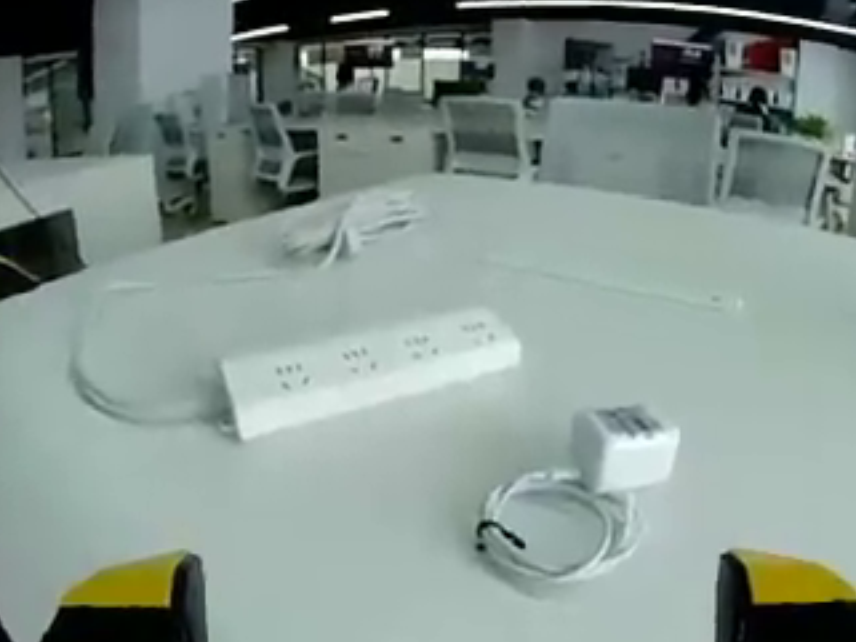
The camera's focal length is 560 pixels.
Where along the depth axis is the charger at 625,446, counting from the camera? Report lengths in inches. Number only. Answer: 10.3
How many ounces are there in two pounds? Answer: There are 32 ounces in two pounds.
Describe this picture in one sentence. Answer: A white power strip and a white adapter with a coiled cable sit on a white table in an office, with a gripper's yellow and black tips at the bottom edge.
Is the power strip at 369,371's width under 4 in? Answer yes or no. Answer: yes
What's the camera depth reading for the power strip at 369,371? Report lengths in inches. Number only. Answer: 14.0
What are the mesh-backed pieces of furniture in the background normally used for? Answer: They are chairs, used for sitting on.
